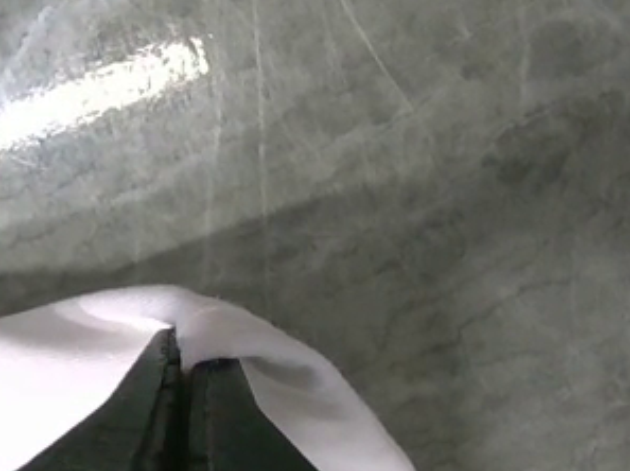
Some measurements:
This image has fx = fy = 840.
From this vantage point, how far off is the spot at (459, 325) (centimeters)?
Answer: 18.8
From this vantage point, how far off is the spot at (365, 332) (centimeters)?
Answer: 19.1
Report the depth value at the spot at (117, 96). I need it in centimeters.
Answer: 18.2
